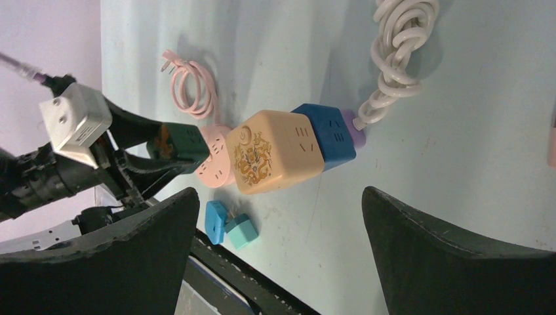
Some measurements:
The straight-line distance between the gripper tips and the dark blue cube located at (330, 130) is 137mm.
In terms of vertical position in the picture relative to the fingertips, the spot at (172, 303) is further down.
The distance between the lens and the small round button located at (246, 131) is 222mm.
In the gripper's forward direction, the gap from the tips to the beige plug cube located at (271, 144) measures 59mm.
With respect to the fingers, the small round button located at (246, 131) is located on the left.
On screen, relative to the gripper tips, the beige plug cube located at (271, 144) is higher.
